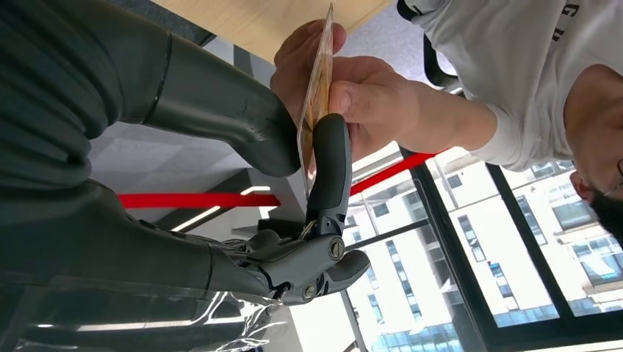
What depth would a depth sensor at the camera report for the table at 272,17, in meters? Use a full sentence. From the lens, the table at 272,17 is about 0.48 metres away.
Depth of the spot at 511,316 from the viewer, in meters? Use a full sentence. From the look of it, the spot at 511,316 is 2.95 metres from the camera.
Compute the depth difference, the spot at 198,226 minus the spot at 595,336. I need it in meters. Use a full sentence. The depth of the spot at 198,226 exceeds that of the spot at 595,336 by 1.06 metres.
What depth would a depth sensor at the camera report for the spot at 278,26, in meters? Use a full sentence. Measured from the camera, the spot at 278,26 is 0.50 metres away.
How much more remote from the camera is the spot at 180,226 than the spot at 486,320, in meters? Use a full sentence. The depth of the spot at 180,226 exceeds that of the spot at 486,320 by 0.81 metres.
